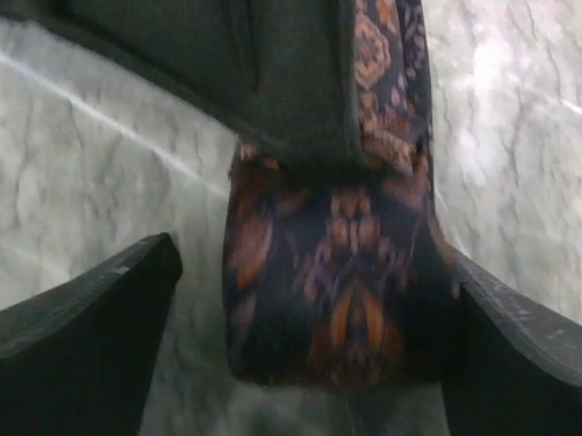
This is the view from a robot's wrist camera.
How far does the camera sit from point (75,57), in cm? 17.5 centimetres
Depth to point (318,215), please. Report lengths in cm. 12.2 centimetres
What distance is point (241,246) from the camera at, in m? 0.122 metres
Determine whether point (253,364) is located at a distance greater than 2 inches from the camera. yes
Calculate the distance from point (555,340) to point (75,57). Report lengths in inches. 6.0 inches
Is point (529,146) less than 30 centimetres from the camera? yes
